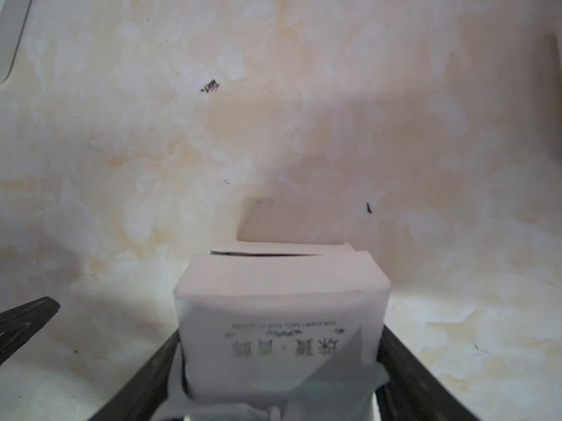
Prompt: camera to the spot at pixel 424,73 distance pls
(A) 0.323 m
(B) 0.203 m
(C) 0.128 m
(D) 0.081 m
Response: C

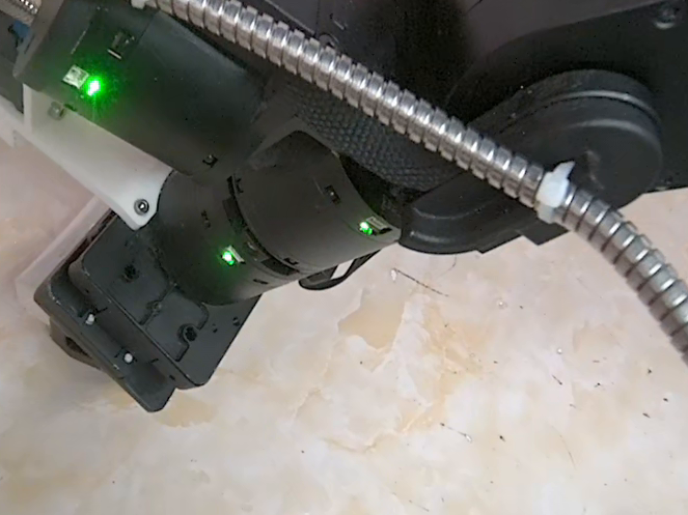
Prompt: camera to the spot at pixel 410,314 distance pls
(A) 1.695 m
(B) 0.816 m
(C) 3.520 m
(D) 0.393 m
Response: D

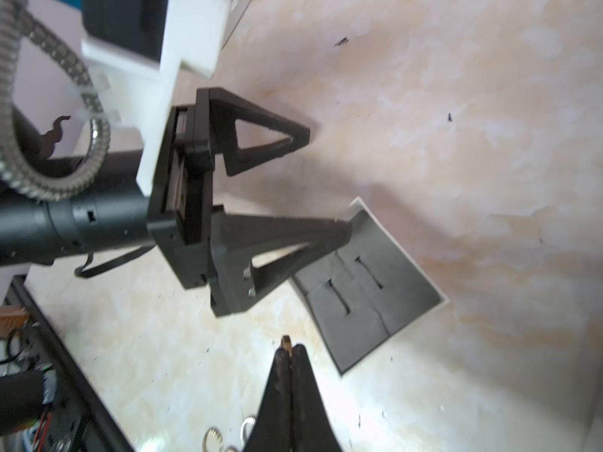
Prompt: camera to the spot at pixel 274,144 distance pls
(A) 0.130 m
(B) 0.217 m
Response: B

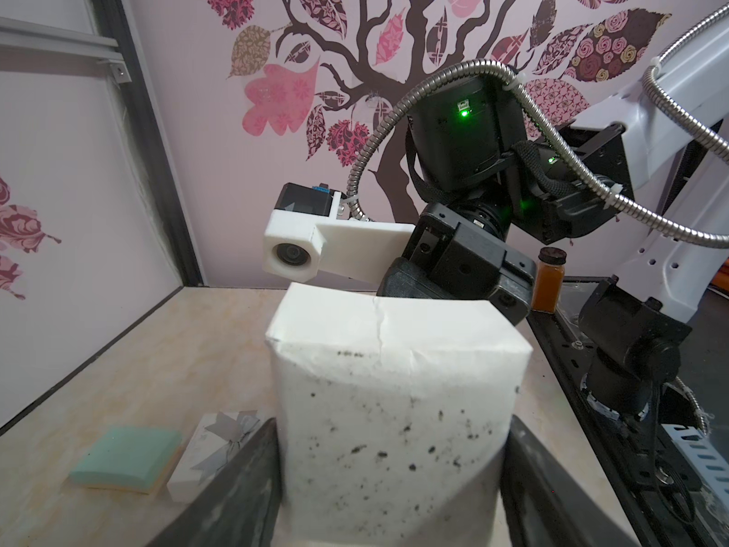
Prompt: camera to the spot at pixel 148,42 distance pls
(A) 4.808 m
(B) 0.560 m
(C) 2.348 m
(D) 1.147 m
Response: B

